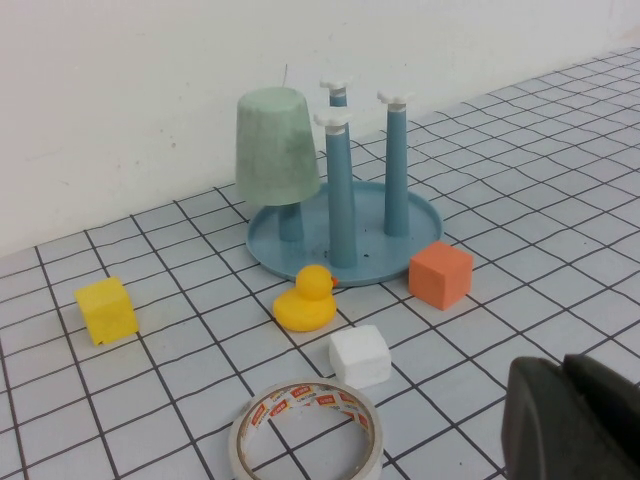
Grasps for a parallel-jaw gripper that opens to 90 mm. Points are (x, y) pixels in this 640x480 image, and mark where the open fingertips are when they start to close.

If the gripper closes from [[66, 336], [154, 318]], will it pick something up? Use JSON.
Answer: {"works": true}

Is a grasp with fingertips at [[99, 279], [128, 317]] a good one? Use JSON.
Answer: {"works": false, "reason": "finger_hits_object"}

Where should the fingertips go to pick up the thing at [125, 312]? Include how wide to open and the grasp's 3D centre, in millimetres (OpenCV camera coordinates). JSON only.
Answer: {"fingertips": [[73, 336], [144, 308]], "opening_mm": 58, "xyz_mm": [-174, 63, 502]}

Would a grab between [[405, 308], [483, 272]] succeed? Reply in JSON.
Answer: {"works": true}

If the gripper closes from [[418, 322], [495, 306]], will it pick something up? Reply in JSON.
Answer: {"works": false, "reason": "slips"}

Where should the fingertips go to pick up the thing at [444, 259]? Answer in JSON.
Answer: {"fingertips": [[403, 294], [477, 281]]}

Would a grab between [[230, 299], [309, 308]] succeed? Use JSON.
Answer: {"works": false, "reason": "finger_hits_object"}

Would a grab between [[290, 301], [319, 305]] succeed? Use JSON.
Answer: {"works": false, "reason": "too_narrow"}

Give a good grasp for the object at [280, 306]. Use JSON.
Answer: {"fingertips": [[277, 294], [336, 315]]}

